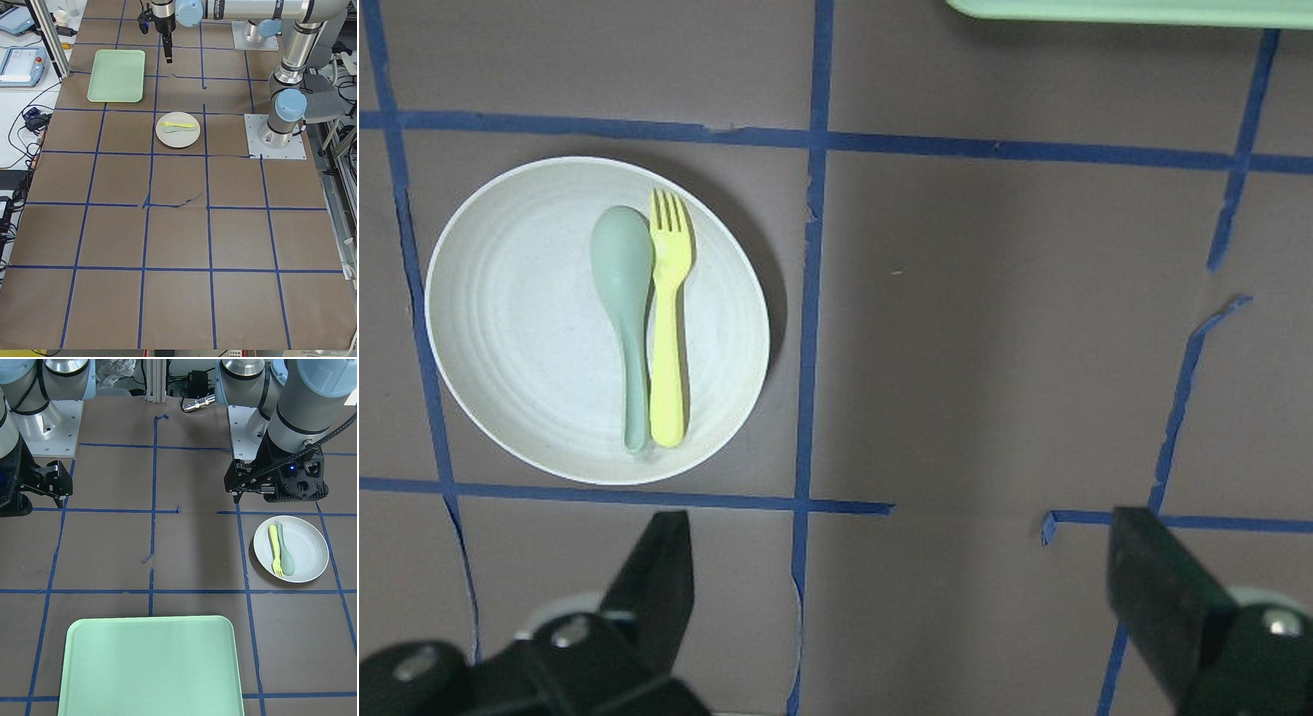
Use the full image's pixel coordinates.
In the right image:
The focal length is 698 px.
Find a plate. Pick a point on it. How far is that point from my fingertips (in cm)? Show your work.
Where the fingertips would meet: pixel (898, 525), depth: about 15.9 cm
Plate: pixel (524, 360), depth: about 43.1 cm
Ahead = object depth - fingertip depth = 43.1 - 15.9 = 27.2 cm
Right of the fingertips: about -21.1 cm
Down from the fingertips: about -3.6 cm
Distance = sqrt(ahead^2 + right^2 + down^2) = sqrt(27.2^2 + (-21.1)^2 + (-3.6)^2) = 34.6 cm
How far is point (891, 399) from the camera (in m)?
0.444
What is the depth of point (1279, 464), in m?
0.457
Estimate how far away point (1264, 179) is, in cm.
39.5
